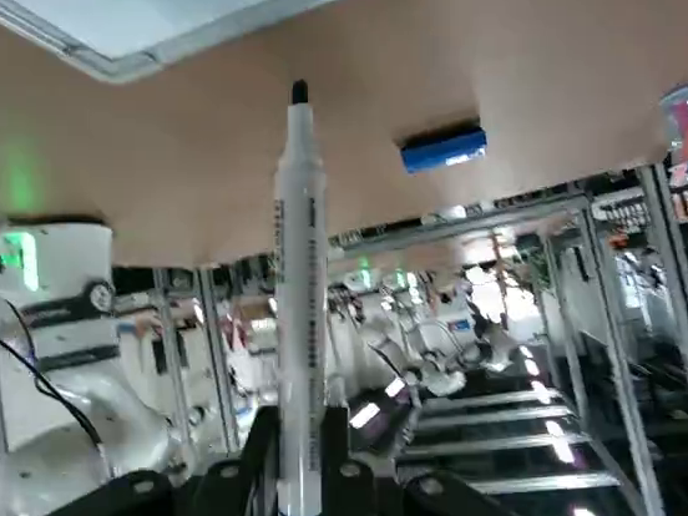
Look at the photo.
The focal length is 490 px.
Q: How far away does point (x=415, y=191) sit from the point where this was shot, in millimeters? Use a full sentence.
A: Point (x=415, y=191) appears at a camera distance of 969mm.
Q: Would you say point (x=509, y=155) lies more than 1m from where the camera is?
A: No
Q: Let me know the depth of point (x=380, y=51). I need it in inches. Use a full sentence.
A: The depth of point (x=380, y=51) is 16.0in.
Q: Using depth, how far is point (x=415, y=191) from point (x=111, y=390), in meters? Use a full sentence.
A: Going straight from point (x=415, y=191) to point (x=111, y=390) covers 0.647m.
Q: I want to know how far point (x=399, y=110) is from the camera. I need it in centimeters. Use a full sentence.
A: Looking through the camera, point (x=399, y=110) is about 53.9cm away.
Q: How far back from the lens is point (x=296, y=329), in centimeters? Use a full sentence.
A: The depth of point (x=296, y=329) is 13.9cm.
